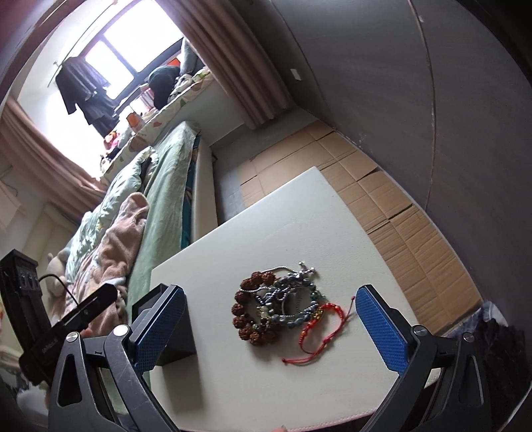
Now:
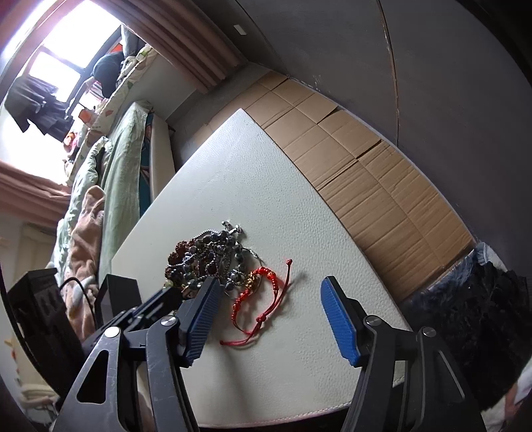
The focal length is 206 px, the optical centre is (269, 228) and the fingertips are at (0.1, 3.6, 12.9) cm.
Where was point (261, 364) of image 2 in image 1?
[318, 379]
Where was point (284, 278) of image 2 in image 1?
[346, 312]
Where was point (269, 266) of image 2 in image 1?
[335, 302]
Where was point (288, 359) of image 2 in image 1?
[341, 374]
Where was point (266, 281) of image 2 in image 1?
[330, 314]
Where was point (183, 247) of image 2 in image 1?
[259, 277]
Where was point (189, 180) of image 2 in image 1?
[262, 220]
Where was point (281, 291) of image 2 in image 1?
[342, 323]
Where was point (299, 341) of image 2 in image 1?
[351, 362]
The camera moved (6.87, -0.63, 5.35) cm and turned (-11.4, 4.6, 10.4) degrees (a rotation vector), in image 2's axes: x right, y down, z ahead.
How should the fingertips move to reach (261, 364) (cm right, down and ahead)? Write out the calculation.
In image 1: (318, 379)
Lens distortion: too large to triangulate
Depth: about 15.1 cm
Right of the camera: about -0.7 cm
Down from the camera: about 11.9 cm
From the fingertips = (right, down, depth) - fingertips = (-0.7, 11.9, 15.1) - (0.1, 3.6, 12.9) = (-0.8, 8.3, 2.2) cm
Is that point where the fingertips would close? no
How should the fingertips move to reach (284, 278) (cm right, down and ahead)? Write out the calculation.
In image 1: (346, 312)
Lens distortion: too large to triangulate
Depth: about 16.5 cm
Right of the camera = (x - centre x) * depth / focal length = (284 - 269) * 16.5 / 206 = 1.2 cm
Down from the camera = (y - centre y) * depth / focal length = (278 - 228) * 16.5 / 206 = 4.0 cm
From the fingertips = (right, down, depth) - fingertips = (1.2, 4.0, 16.5) - (0.1, 3.6, 12.9) = (1.1, 0.4, 3.6) cm
Is that point where the fingertips would close? no
